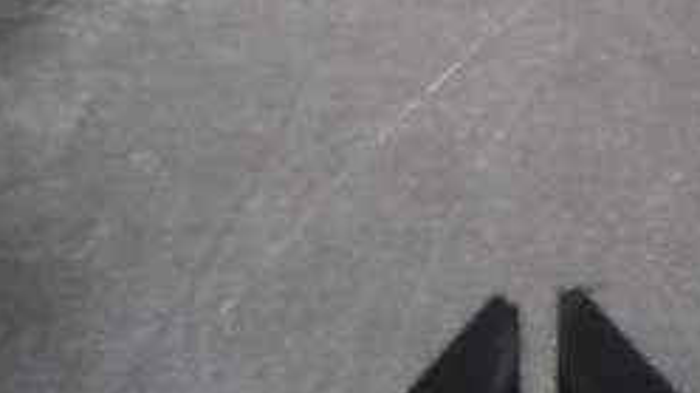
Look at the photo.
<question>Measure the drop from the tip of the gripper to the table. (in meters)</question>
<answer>0.11 metres</answer>
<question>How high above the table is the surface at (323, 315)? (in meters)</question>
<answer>0.00 metres</answer>
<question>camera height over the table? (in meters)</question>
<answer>0.21 metres</answer>
